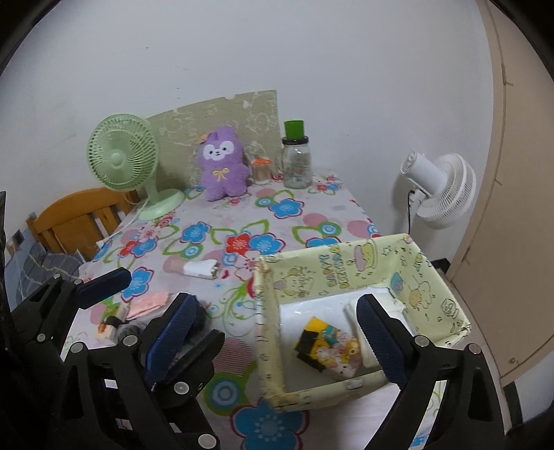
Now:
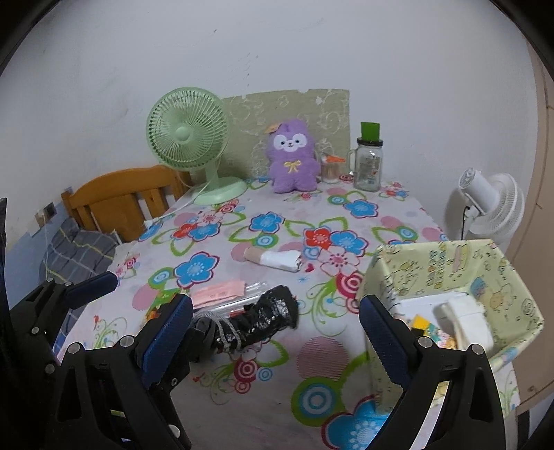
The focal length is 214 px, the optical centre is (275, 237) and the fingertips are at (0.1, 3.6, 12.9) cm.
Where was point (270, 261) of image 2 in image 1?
[190, 271]
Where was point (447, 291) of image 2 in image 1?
[361, 288]
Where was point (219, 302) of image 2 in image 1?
[148, 312]
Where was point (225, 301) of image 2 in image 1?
[153, 310]
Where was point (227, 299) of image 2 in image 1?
[154, 309]
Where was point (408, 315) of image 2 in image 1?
[302, 318]
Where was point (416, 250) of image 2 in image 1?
[299, 256]
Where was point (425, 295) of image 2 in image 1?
[332, 295]
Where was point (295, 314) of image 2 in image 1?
[202, 318]
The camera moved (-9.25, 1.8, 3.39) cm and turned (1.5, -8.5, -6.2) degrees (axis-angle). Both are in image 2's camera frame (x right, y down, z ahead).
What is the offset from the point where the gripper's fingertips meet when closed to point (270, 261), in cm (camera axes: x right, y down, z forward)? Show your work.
Same point in image 1: (190, 271)
Lens distortion: too large to triangulate
Estimated depth: about 33.6 cm
Right of the camera = (x - centre x) * depth / focal length = (270 - 275) * 33.6 / 214 = -0.8 cm
Down from the camera = (y - centre y) * depth / focal length = (261 - 237) * 33.6 / 214 = 3.8 cm
Offset = (right, down, depth) - fingertips = (-0.8, 3.8, 33.6) - (0.1, 3.6, 12.9) = (-0.9, 0.2, 20.7) cm
If I closed now, would that point be between the fingertips? no
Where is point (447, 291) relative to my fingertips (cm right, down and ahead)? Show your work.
Same point in image 1: (361, 288)
Lens distortion: too large to triangulate
Estimated depth: about 21.8 cm
Right of the camera: about 24.0 cm
Down from the camera: about 7.5 cm
Offset = (right, down, depth) - fingertips = (24.0, 7.5, 21.8) - (0.1, 3.6, 12.9) = (23.9, 3.9, 8.9) cm
If I closed now, would that point be between the fingertips? no
